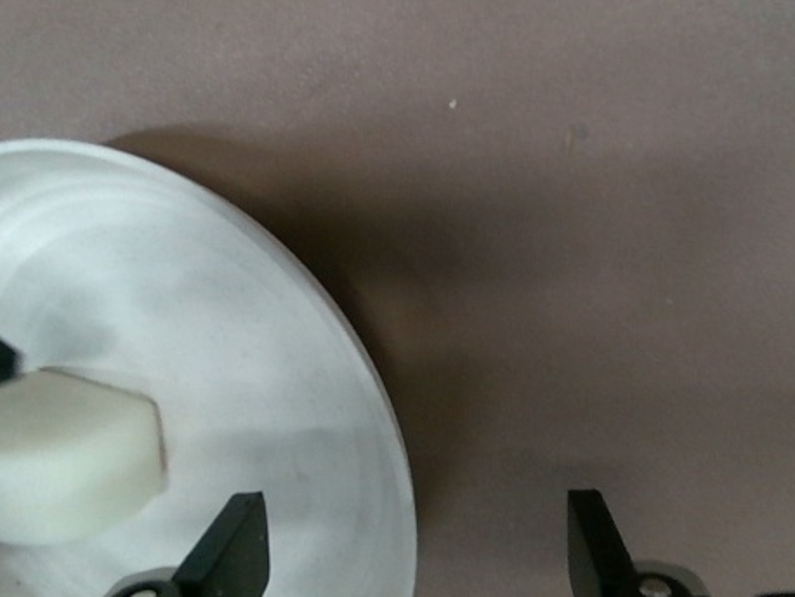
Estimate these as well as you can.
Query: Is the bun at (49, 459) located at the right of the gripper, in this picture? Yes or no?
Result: no
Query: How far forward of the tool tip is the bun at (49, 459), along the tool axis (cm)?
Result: 2.1 cm
